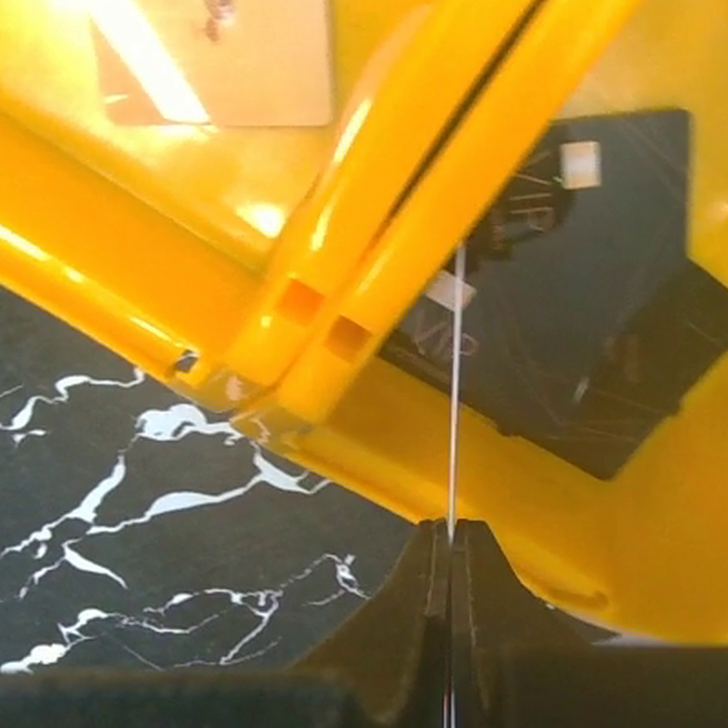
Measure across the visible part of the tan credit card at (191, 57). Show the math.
Physical size ≈ 5.3 cm
Opposite edges: (97, 57), (330, 57)
Size in pixels = 330 - 97 = 233 px
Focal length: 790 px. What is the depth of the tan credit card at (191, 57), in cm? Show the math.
Distance from the camera = focal length × physical size / size in pixels = 790 × 5.3 / 233 = 18.0 cm
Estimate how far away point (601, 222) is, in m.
0.200
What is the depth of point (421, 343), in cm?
21.5
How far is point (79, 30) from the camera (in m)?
0.177
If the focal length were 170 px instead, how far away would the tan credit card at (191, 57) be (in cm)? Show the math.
Distance from the camera = focal length × physical size / size in pixels = 170 × 5.3 / 233 = 3.9 cm
